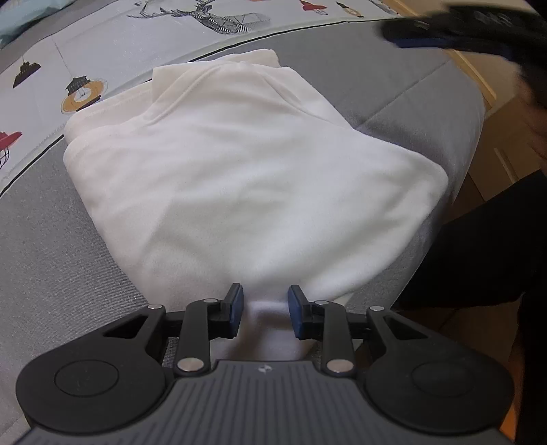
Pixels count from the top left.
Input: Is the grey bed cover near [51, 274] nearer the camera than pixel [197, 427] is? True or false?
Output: False.
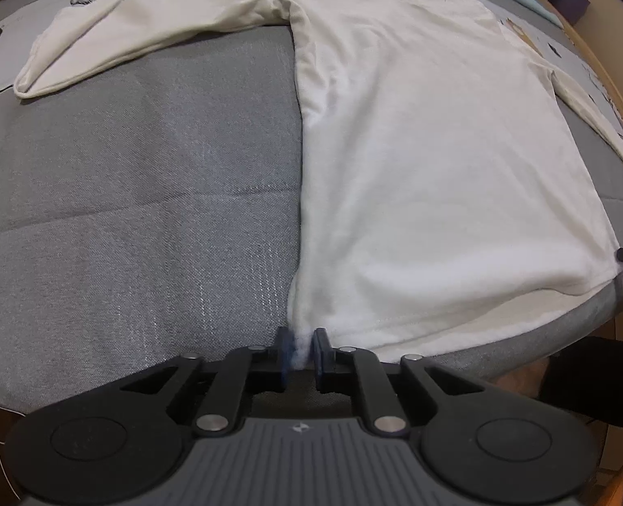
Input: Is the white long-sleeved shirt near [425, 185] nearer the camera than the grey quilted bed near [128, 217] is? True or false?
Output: False.
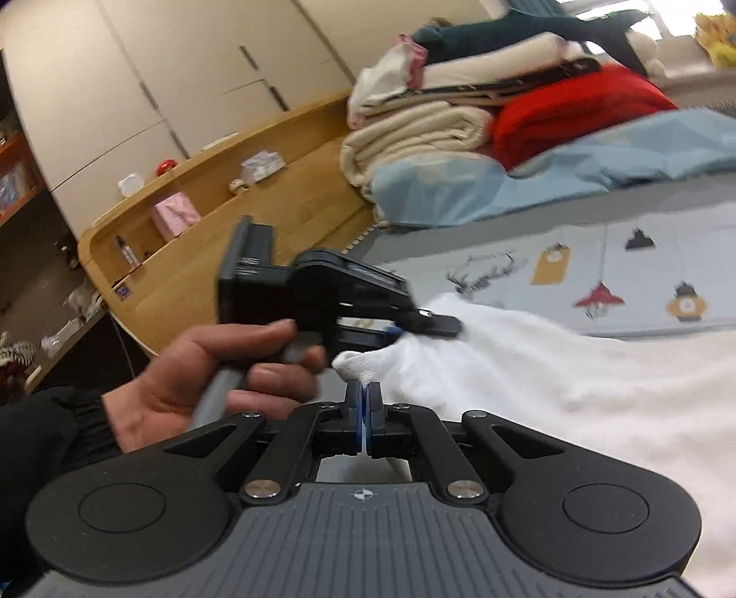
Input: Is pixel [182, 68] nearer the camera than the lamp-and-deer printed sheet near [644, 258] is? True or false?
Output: False.
